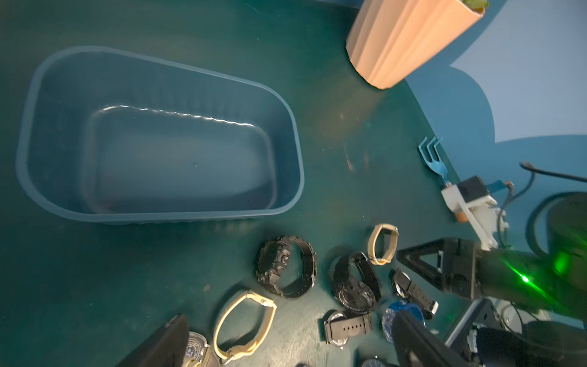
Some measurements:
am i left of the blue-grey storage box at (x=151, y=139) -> no
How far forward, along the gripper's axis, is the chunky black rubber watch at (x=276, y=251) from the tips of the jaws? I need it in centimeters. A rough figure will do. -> Around 12 cm forward.
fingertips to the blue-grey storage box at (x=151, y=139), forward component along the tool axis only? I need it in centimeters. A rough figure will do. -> About 19 cm along the axis.
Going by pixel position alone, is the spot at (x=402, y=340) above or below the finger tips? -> In the photo, the spot at (x=402, y=340) is below the finger tips.
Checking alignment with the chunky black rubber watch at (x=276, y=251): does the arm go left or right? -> That's left.
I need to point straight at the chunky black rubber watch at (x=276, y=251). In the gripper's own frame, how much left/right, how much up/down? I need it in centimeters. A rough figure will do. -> Shift 2 cm to the left and 7 cm down.
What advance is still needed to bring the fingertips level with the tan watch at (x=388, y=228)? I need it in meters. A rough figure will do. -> It's 0.23 m.
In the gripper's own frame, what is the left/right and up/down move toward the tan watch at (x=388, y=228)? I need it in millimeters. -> The sideways and vertical offset from the gripper's axis to the tan watch at (x=388, y=228) is 170 mm to the right and 121 mm down.
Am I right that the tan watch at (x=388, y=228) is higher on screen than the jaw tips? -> Yes.
